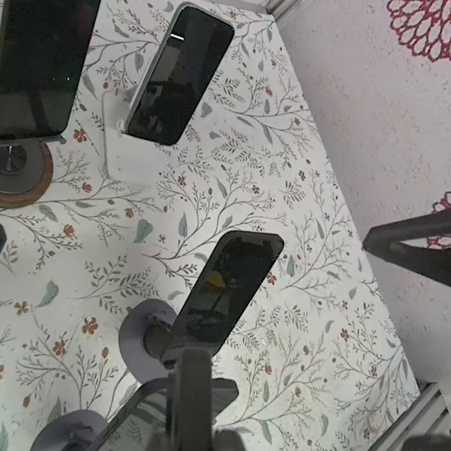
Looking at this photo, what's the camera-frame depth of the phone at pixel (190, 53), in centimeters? 45.2 cm
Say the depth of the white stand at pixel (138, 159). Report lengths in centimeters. 53.7 cm
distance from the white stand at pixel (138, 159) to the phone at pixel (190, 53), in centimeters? 14.3 cm
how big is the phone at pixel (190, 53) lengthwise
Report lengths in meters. 0.143 m
